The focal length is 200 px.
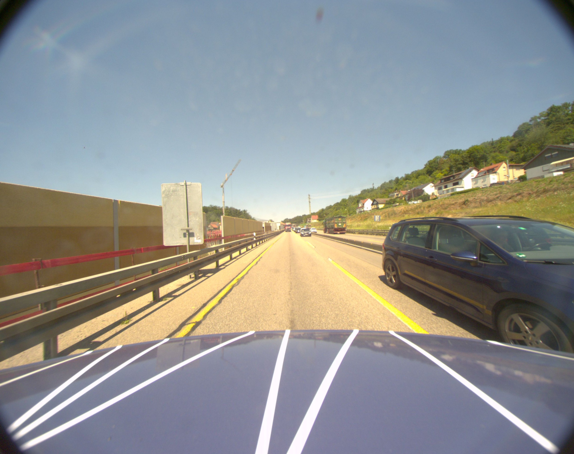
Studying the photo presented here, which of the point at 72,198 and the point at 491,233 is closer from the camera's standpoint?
the point at 491,233

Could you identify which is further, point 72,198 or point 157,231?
point 157,231

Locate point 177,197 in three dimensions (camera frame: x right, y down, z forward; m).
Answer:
(-3.54, -1.01, 6.47)

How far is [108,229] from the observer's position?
8.85m

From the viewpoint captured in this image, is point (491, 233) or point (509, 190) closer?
point (491, 233)

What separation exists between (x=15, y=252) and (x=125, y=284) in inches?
212

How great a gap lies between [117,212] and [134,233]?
1318 millimetres

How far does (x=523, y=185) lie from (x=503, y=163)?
33.6m

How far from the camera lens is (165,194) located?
21.1ft

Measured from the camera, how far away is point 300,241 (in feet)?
76.2

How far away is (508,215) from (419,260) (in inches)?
1477

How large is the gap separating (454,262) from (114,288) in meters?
5.51

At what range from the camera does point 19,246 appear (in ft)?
19.5

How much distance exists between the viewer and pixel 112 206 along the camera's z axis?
913 cm

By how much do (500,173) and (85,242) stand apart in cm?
9545

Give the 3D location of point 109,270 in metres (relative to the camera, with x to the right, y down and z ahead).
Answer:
(-7.78, 1.79, 8.80)

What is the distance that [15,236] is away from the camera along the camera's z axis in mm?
5847

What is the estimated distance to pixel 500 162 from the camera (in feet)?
212

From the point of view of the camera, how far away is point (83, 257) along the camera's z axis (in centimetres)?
771

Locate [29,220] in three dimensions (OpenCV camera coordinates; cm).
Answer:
(-795, -28, 619)

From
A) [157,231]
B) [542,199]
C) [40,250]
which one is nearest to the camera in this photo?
[40,250]

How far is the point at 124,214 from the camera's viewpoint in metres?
9.76

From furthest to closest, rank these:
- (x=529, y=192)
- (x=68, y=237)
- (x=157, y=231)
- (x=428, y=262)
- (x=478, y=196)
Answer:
(x=478, y=196) → (x=529, y=192) → (x=157, y=231) → (x=68, y=237) → (x=428, y=262)
